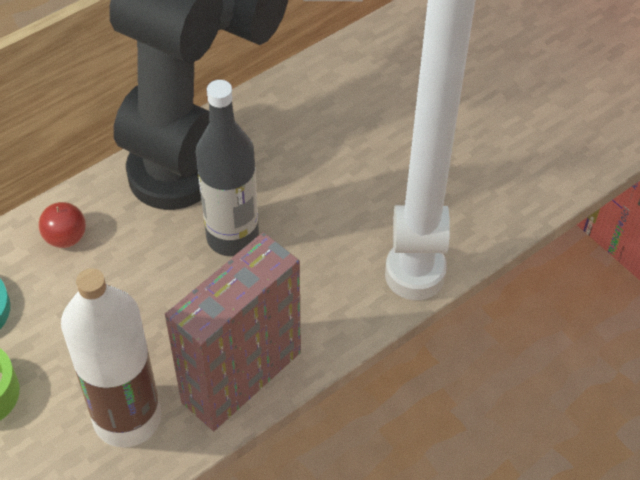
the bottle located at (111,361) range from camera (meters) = 1.30
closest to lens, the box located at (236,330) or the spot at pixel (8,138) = box located at (236,330)
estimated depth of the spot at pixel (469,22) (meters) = 1.21
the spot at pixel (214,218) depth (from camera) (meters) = 1.58
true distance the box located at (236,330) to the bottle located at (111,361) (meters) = 0.15
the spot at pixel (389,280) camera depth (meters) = 1.60
